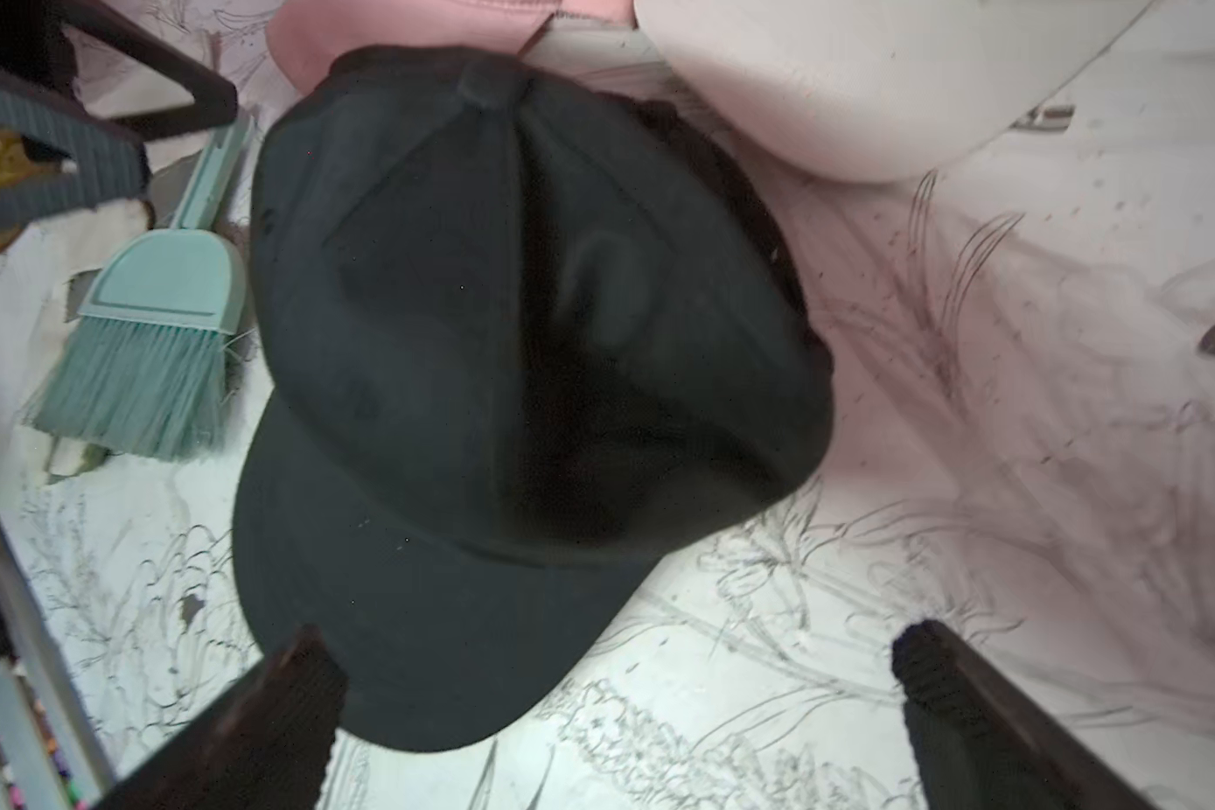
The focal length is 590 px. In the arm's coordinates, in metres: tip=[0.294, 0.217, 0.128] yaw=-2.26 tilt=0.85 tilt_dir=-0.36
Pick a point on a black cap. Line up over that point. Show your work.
Black cap: at (550, 361)
Going straight down, the gripper lands at: (738, 599)
Offset right in the picture ≈ -0.024 m
Offset up in the picture ≈ 0.054 m
Picture right, in the arm's axes = (cos(yaw), sin(yaw)) = (cos(-2.26), sin(-2.26)) = (-0.636, -0.772)
Picture up, in the arm's axes = (-sin(yaw), cos(yaw)) = (0.772, -0.636)
Move = offset right * picture right + offset up * picture up = -0.024 * (-0.636, -0.772) + 0.054 * (0.772, -0.636) = (0.057, -0.016) m
Target = tip + move = (0.294, 0.217) + (0.057, -0.016) = (0.351, 0.201) m
Distance to move = sqrt(0.057^2 + (-0.016)^2) = 0.059 m
Lined up before moving (within 0.02 m)? 0.059 >= 0.02, so no
